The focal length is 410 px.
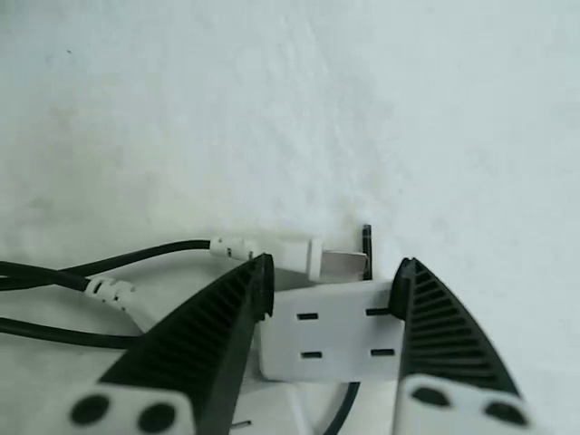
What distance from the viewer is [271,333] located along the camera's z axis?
0.438ft

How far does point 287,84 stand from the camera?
15.6 centimetres

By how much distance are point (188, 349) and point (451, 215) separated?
0.104 m

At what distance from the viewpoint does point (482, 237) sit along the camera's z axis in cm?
14.7

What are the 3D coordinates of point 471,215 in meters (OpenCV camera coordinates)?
(0.067, 0.001, 0.148)

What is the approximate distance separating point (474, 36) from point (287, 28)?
0.225ft

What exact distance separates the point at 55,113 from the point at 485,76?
164mm

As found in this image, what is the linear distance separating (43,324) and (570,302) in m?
0.194

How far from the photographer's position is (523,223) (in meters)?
0.146

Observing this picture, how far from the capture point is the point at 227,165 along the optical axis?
15.7 cm

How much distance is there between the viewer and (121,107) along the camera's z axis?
6.37 inches

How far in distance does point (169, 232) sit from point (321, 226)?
0.058 meters

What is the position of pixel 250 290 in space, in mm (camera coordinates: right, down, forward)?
(-10, 22, 115)

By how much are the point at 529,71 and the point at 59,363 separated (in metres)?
0.207

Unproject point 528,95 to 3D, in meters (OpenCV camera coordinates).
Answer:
(0.087, -0.042, 0.148)

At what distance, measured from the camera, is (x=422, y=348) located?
0.088 m

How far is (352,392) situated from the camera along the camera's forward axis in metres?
0.143

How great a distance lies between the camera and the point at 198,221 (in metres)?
0.157
